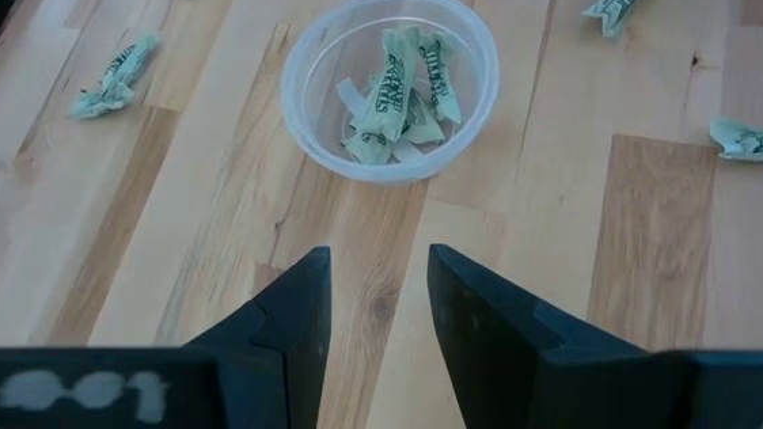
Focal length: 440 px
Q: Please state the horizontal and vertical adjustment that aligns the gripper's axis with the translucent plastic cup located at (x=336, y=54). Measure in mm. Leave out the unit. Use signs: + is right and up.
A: (-15, 42)
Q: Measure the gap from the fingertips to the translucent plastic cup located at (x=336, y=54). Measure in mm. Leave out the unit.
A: 169
